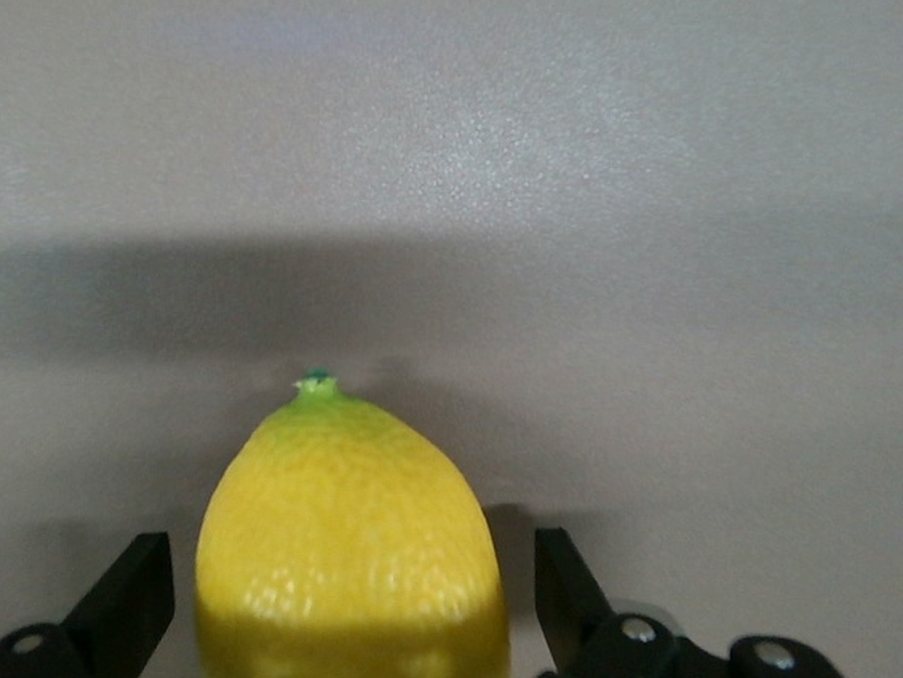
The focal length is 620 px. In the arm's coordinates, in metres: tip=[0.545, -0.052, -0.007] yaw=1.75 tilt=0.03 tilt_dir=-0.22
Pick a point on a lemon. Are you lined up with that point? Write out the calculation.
Lemon: pixel (349, 552)
Where the gripper would land: (354, 539)
Offset right in the image ≈ 0.004 m
Offset up in the image ≈ 0.027 m (measured in the arm's xy plane; from this camera angle, the point appears below the landing spot)
Image right, in the arm's axes = (cos(yaw), sin(yaw)) = (cos(1.75), sin(1.75)) = (-0.178, 0.984)
Image up, in the arm's axes = (-sin(yaw), cos(yaw)) = (-0.984, -0.178)
Move = offset right × image right + offset up × image up = 0.004 × (-0.178, 0.984) + 0.027 × (-0.984, -0.178) = (-0.027, -0.001) m
New position = tip + move = (0.545, -0.052) + (-0.027, -0.001) = (0.518, -0.053) m
Distance to move = √((-0.027)² + (-0.001)²) = 0.027 m
Lined up (within 0.02 m)? 0.027 ≥ 0.02, so no
